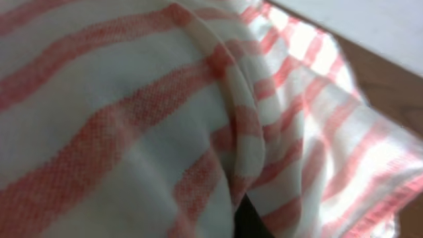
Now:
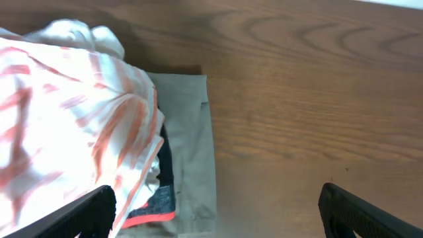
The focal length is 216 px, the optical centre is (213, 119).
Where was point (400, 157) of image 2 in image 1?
out of view
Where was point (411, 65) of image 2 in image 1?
out of view
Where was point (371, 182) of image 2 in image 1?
out of view
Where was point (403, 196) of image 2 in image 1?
out of view
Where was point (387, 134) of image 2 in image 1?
out of view
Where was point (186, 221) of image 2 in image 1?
out of view
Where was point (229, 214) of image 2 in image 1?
out of view
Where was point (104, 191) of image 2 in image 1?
on the gripper
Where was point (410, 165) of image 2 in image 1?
out of view
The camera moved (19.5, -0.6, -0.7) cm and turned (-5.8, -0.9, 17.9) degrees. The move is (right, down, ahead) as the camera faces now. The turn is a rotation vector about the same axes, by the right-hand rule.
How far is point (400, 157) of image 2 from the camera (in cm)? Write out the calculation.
Match in image 1: out of view, so can't triangulate
Depth by eye ≈ 42.4 cm
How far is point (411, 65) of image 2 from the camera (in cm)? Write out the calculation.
Match in image 1: out of view, so can't triangulate
Depth by eye ≈ 46.7 cm
